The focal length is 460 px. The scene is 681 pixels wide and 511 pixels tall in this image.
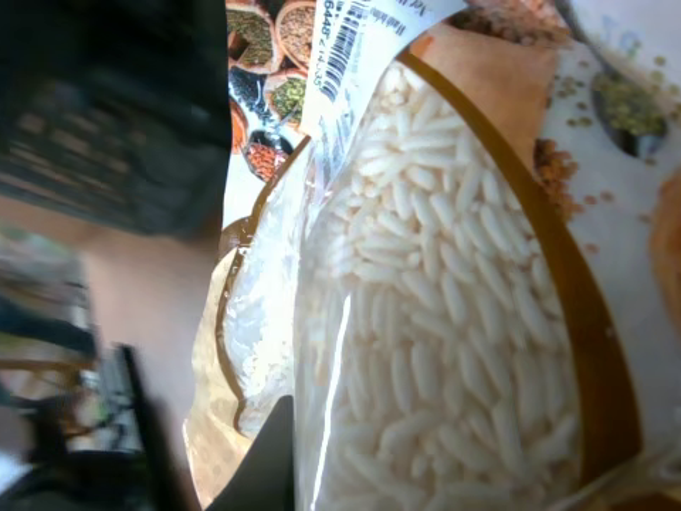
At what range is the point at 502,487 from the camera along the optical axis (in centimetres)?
6.0

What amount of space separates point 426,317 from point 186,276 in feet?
1.93

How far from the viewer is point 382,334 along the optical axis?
69 mm

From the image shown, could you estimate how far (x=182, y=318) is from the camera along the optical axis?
584mm

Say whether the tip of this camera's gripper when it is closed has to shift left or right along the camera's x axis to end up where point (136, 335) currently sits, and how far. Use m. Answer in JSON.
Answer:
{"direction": "left", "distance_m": 0.282}

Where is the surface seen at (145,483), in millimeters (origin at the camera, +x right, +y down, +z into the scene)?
(-208, 243, 481)

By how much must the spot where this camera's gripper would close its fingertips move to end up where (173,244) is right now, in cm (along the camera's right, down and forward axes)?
(-23.9, -5.0, 56.7)

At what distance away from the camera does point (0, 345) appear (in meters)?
1.64

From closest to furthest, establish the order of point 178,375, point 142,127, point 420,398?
1. point 420,398
2. point 142,127
3. point 178,375

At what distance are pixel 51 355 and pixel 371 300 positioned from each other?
2.02m

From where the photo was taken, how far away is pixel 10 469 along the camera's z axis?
0.37 meters

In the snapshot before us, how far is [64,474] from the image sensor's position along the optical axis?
1.330ft

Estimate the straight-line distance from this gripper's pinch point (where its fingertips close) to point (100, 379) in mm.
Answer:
624

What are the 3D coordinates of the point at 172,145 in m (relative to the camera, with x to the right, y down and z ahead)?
(-0.203, -0.132, 0.546)

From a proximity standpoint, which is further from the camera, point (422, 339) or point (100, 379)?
point (100, 379)

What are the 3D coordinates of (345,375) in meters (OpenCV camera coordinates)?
(0.001, 0.018, 0.070)

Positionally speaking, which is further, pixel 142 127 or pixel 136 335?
pixel 136 335

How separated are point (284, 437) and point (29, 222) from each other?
0.88 meters

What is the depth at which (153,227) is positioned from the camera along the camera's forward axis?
23.91 inches

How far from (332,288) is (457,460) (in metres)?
0.03

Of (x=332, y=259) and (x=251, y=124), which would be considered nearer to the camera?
(x=332, y=259)

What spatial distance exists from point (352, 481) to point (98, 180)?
0.56 metres

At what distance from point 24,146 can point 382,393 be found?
1.719 feet

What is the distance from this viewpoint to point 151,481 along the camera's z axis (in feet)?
1.60

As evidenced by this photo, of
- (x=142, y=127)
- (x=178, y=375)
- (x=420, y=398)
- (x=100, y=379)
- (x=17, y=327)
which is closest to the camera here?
(x=420, y=398)

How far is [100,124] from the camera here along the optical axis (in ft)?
1.59

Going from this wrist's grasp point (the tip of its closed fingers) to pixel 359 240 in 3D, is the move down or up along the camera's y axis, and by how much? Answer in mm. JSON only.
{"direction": "up", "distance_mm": 37}
